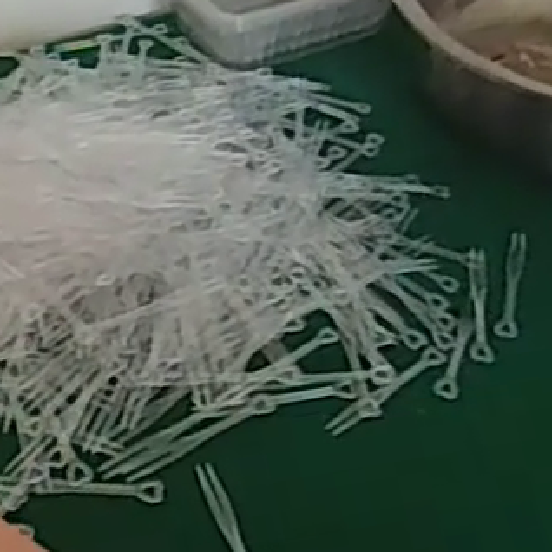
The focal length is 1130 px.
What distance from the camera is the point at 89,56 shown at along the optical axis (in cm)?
76.9

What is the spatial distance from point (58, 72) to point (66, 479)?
0.320 meters

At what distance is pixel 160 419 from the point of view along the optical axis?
0.555 meters

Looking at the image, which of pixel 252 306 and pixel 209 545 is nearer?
pixel 209 545

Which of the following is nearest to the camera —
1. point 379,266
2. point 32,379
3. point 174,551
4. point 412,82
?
point 174,551

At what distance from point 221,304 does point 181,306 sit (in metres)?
0.022

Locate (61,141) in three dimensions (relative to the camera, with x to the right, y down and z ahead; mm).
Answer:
(-119, -75, 619)

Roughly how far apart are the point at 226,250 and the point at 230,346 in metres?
0.058

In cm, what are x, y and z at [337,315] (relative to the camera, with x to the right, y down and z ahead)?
(3.3, 2.1, 61.5)

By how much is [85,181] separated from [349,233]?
0.160 meters

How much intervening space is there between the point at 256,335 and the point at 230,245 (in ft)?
0.184

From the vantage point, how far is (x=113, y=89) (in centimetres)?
72.9

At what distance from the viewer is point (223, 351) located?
588 mm

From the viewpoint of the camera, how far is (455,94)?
735mm

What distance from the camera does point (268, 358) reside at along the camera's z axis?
591mm

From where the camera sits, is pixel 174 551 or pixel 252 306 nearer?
pixel 174 551

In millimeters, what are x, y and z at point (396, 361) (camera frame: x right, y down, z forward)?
(63, 45, 600)

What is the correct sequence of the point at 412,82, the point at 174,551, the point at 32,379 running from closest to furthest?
the point at 174,551
the point at 32,379
the point at 412,82

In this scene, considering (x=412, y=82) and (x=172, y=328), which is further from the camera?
(x=412, y=82)

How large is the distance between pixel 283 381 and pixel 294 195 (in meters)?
0.134

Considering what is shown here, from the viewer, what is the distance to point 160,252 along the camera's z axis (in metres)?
0.611

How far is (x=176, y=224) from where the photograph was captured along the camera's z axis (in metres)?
0.616

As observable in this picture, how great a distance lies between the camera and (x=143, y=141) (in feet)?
2.069
